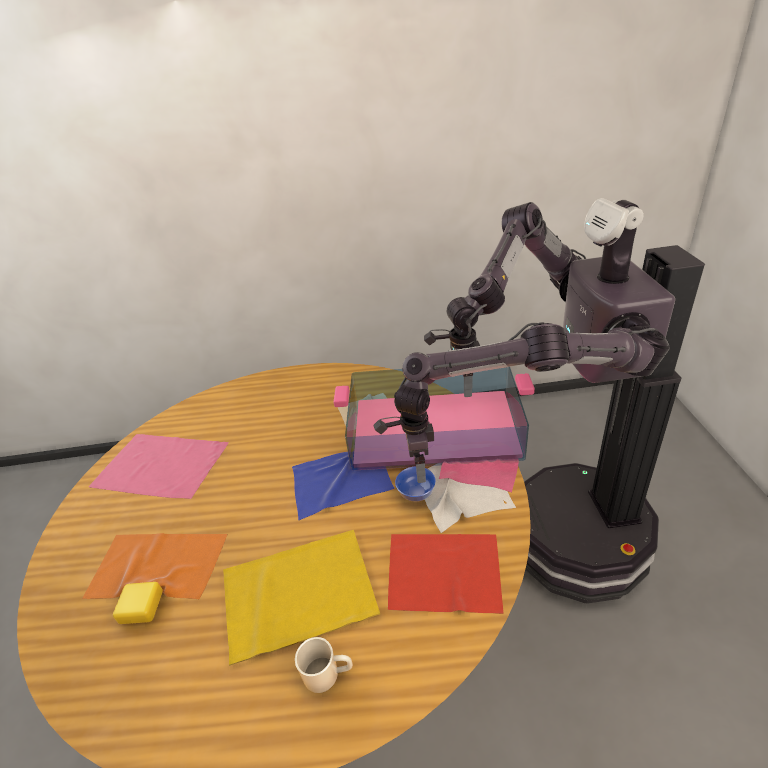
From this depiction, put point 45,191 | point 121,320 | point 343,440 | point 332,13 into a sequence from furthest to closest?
1. point 121,320
2. point 45,191
3. point 332,13
4. point 343,440

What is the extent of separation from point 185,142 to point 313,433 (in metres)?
1.295

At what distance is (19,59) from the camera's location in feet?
6.075

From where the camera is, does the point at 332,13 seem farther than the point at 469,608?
Yes

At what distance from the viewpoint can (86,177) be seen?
2099 millimetres

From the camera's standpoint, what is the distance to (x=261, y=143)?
6.844 ft

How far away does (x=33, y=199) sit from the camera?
2.129 metres

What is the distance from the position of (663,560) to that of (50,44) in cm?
300.0

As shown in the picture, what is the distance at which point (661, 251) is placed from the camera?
1394mm

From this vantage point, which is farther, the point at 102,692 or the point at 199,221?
the point at 199,221

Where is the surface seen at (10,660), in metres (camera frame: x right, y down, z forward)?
(-1.439, 1.065, 1.983)

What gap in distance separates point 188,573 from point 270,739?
1.604 ft

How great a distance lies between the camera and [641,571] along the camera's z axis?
72.23 inches

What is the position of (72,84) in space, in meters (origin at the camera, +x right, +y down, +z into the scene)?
(-1.156, -1.111, 1.910)

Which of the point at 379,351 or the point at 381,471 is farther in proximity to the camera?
the point at 379,351

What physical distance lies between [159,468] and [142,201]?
1183mm

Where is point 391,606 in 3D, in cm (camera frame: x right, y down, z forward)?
(1.8, 53.3, 123.4)

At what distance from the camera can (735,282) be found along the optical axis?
2261 mm

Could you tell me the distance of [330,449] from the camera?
1697 mm

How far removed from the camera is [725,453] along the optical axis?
2.464 m

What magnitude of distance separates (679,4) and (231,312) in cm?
222.4

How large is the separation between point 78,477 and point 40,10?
210.3cm

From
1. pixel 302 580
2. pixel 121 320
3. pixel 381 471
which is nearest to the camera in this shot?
pixel 302 580
